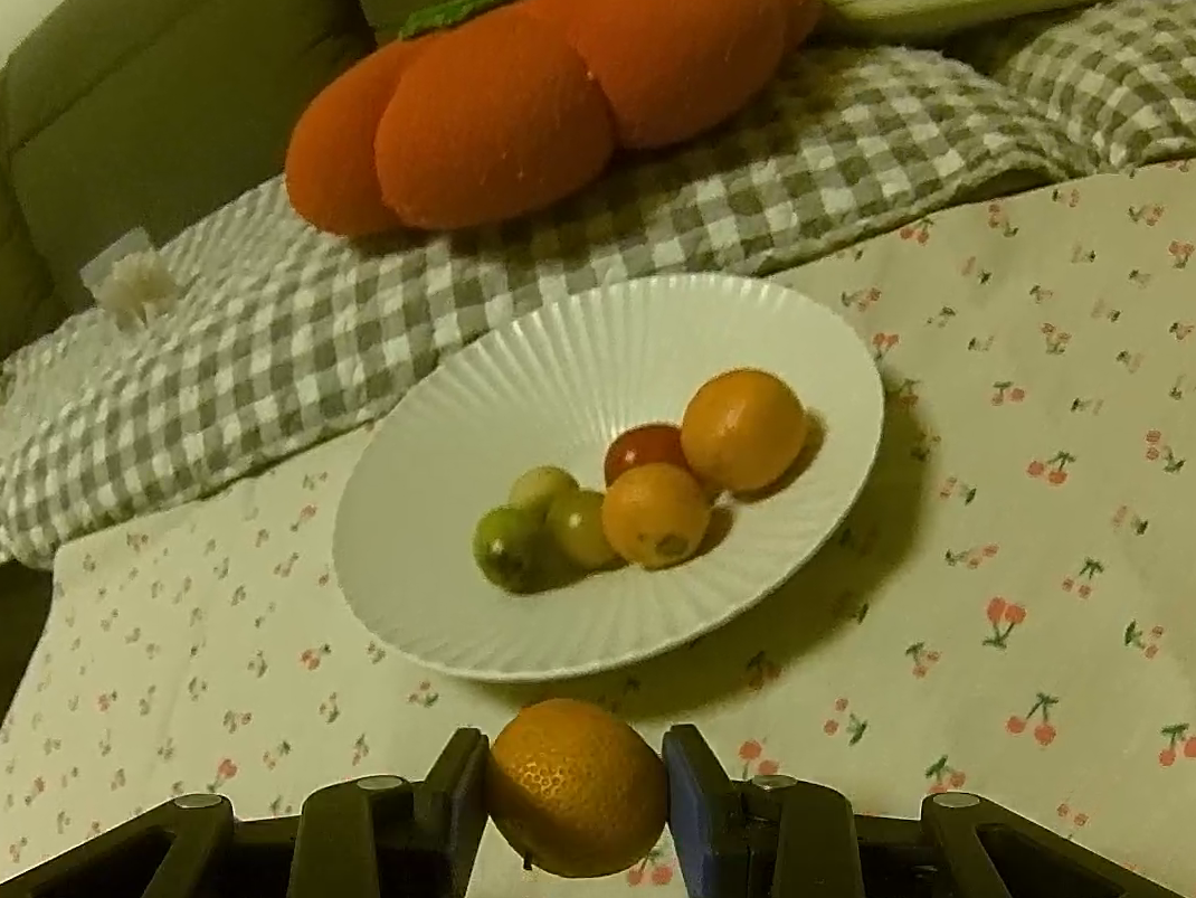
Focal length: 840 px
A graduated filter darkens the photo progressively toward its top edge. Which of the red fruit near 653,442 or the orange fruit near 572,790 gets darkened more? The red fruit.
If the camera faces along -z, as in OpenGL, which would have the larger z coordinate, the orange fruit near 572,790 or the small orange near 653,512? The orange fruit.
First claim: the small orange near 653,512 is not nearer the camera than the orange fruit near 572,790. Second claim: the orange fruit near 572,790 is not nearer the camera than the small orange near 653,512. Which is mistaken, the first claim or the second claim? The second claim.
